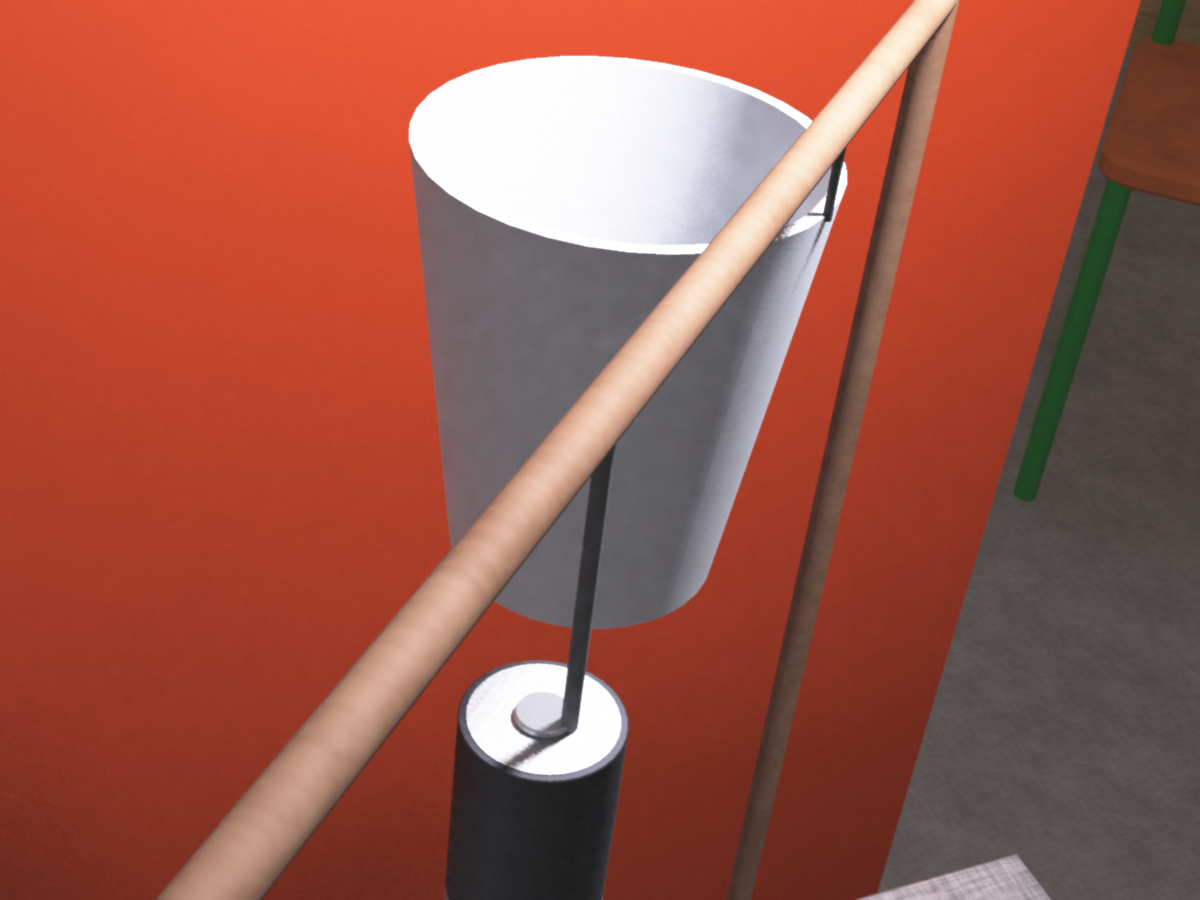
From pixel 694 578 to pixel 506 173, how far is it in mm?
97

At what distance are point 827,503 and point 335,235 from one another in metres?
0.222

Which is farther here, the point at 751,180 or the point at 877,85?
the point at 751,180

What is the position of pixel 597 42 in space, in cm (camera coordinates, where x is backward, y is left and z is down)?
(-57.7, 0.1, -13.6)

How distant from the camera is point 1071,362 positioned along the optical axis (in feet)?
6.582

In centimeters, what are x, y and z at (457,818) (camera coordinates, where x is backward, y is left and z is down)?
(-26.6, 2.2, 5.7)

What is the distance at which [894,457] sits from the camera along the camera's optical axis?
0.755 meters

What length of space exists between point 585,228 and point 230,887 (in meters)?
0.253

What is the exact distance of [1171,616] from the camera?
1.969m

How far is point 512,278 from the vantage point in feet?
1.032

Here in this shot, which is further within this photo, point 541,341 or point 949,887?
point 949,887

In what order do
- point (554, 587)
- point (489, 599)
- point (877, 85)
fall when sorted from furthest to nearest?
point (554, 587) → point (877, 85) → point (489, 599)

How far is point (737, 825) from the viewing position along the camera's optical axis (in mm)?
868

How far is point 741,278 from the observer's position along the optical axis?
25.7 centimetres

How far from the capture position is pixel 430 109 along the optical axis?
343 millimetres

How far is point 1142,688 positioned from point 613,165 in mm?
1623

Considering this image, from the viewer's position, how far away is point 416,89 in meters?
0.561
